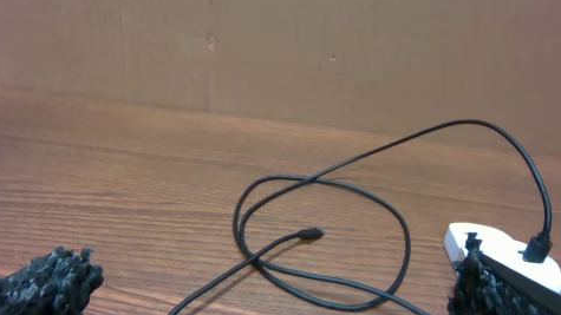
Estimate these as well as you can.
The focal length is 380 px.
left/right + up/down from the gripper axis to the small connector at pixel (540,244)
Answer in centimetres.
right by 19.7, down by 12.4

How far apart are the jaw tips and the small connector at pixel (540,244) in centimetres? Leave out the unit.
27.8

